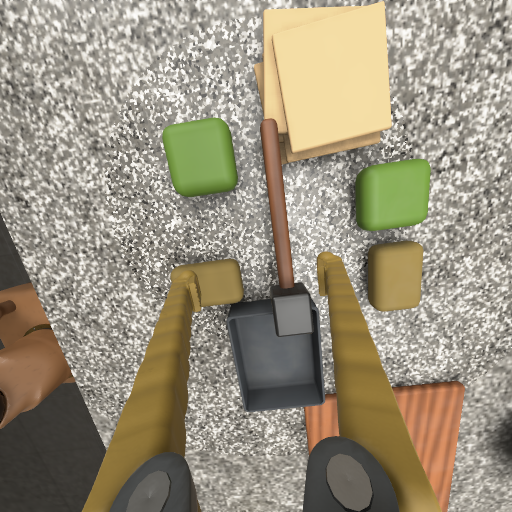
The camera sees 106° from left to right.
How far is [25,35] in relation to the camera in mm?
261

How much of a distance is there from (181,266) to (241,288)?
0.344 ft

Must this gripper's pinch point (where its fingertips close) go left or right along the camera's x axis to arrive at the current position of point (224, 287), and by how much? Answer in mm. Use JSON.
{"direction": "left", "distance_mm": 52}

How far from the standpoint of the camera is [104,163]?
0.980 ft

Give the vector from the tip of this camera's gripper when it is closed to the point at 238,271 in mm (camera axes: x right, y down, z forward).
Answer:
(-30, 0, 74)

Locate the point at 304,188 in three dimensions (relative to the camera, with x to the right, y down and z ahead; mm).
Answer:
(78, -108, 304)

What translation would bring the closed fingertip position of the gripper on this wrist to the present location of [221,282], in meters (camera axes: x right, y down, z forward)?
(-0.057, 0.017, 0.069)

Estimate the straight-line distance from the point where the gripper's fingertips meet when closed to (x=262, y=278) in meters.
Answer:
0.110

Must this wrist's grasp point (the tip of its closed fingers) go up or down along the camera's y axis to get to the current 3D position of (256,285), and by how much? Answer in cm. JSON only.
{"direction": "down", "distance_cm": 2.9}

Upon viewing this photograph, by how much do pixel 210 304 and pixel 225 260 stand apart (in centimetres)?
7.7

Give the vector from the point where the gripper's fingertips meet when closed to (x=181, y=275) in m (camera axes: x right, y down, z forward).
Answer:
(-0.086, -0.003, -0.018)

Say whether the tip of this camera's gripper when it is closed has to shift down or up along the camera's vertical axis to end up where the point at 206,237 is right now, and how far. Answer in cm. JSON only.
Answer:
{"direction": "up", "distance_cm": 5.7}

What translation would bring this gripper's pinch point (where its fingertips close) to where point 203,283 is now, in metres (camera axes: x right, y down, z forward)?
(-0.085, 0.019, 0.069)

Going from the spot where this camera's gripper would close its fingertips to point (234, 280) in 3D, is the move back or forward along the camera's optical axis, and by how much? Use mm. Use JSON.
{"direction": "forward", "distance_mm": 69}

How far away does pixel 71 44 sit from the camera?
263 mm

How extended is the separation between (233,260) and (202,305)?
9.1cm

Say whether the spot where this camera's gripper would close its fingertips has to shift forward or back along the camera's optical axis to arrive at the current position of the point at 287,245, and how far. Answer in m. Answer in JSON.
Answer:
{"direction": "forward", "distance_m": 0.026}

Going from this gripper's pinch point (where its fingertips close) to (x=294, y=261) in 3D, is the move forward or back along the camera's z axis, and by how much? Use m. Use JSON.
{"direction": "forward", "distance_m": 0.101}

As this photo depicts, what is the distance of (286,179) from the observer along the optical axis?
0.989 ft

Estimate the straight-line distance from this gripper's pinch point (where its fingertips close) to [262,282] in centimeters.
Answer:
11.3
